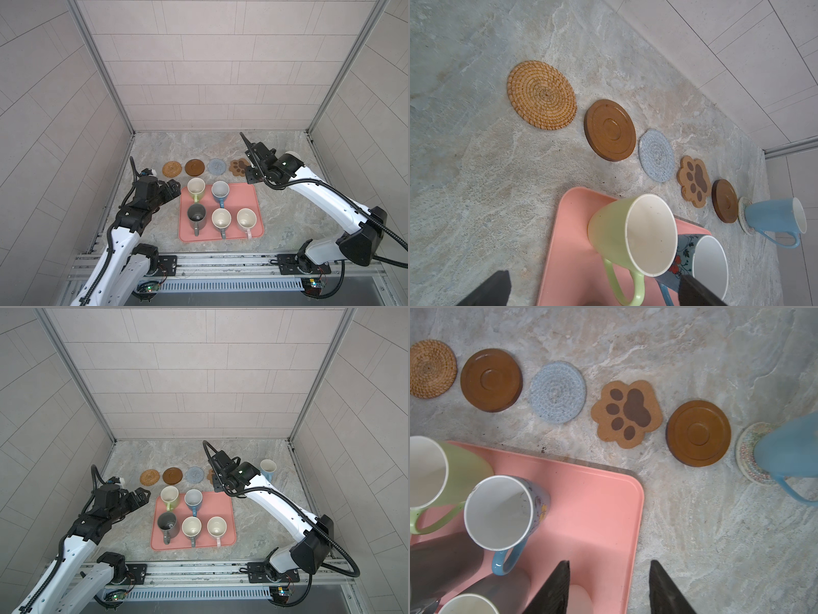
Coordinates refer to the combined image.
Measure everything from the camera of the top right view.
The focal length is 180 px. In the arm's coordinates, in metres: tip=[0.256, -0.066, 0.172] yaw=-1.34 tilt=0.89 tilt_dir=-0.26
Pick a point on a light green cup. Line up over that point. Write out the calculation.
Light green cup: pixel (608, 224)
Spot straight below the gripper: (525, 252)
Error right in the picture ≈ 0.078 m
Error up in the picture ≈ 0.030 m
Picture right, in the arm's axes = (cos(yaw), sin(yaw)) = (cos(-1.34), sin(-1.34)) = (0.229, -0.973)
Picture up, in the arm's axes = (-sin(yaw), cos(yaw)) = (0.973, 0.229)
Move = error right × picture right + error up × picture up = 0.078 × (0.229, -0.973) + 0.030 × (0.973, 0.229) = (0.047, -0.069) m
New position = tip + move = (0.256, -0.066) + (0.047, -0.069) = (0.303, -0.135) m
Length of the move = √(0.047² + (-0.069)²) = 0.083 m
Lined up already (within 0.02 m)? 0.083 ≥ 0.02, so no
